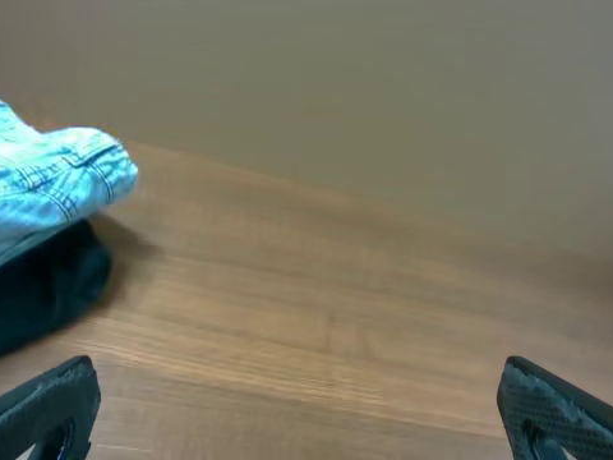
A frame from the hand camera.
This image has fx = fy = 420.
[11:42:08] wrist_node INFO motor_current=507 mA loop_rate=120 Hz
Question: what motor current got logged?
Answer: The logged motor current was 507 mA.

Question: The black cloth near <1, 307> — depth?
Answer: 0.257 m

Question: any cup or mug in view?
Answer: No, none visible.

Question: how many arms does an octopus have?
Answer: An octopus has eight arms.

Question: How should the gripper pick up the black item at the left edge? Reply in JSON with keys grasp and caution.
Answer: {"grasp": "pinch a loose fold and lift slowly", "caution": "it's soft and sits under another item, so that may move with it"}

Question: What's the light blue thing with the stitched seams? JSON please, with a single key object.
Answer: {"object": "piece of denim, possibly part of a garment"}

